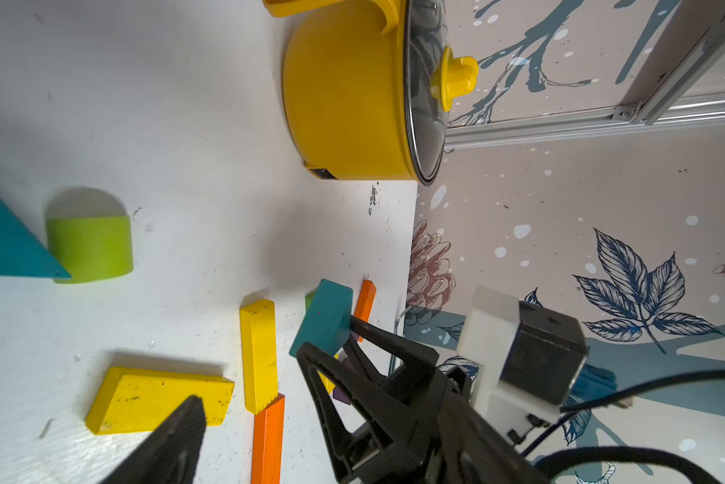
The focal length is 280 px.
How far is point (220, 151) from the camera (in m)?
0.216
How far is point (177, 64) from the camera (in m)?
0.184
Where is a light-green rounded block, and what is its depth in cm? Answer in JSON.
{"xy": [91, 244], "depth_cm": 13.8}
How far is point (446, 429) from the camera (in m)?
0.092
